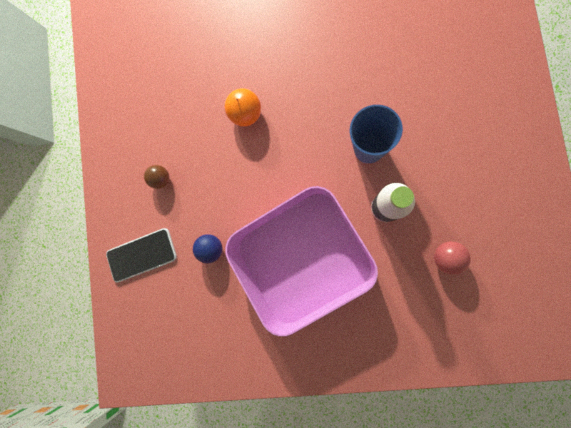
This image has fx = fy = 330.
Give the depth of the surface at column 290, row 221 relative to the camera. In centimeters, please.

64.8 cm

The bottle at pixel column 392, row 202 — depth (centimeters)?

46.8 cm

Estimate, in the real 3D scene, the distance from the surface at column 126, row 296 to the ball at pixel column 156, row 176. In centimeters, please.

26.1 cm

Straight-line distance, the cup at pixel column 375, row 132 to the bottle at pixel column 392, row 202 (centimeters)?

20.4 cm

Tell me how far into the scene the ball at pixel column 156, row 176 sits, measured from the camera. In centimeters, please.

65.3 cm

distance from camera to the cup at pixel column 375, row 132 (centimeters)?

61.9 cm

